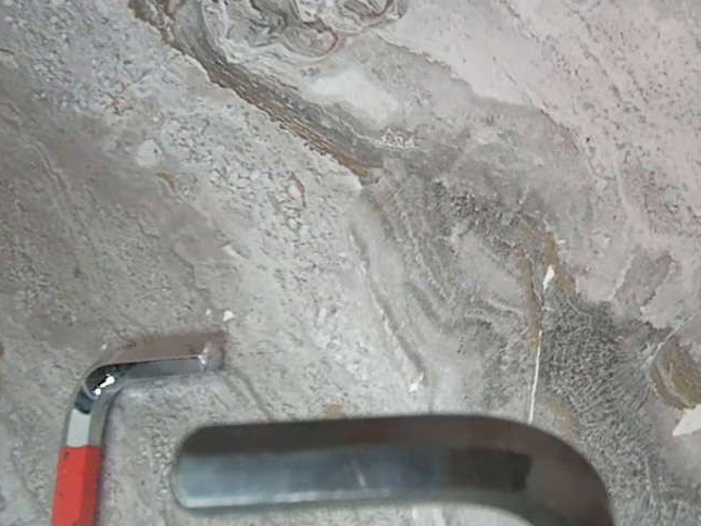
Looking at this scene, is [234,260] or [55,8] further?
[55,8]

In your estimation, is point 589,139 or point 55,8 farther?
point 55,8

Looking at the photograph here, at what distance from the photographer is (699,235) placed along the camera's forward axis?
0.692ft

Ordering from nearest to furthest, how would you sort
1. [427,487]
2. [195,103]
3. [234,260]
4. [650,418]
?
[427,487] → [650,418] → [234,260] → [195,103]

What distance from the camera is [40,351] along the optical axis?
0.300m

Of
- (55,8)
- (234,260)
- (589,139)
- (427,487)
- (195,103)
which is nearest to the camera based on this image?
(427,487)

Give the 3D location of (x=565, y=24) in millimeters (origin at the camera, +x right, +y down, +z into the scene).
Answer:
(75, -79, 250)

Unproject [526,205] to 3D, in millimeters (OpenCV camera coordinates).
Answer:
(58, -18, 238)

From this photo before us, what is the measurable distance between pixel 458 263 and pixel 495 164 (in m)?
0.035

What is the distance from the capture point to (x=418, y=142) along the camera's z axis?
0.261 metres

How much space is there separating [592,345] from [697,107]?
83 millimetres

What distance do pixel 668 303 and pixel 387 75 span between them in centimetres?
12.8

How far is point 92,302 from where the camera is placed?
297 mm

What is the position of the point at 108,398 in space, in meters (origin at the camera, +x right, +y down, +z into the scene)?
(-0.075, 0.043, 0.279)

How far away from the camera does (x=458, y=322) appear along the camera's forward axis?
23.8 centimetres

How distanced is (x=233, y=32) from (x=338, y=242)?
0.095m

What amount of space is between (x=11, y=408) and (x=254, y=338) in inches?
3.56

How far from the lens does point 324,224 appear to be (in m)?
0.268

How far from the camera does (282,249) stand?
0.891 ft

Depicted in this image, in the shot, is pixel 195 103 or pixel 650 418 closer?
pixel 650 418

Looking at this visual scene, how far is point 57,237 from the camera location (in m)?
0.312

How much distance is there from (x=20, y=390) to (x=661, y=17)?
0.834 feet

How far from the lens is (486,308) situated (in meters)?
0.235
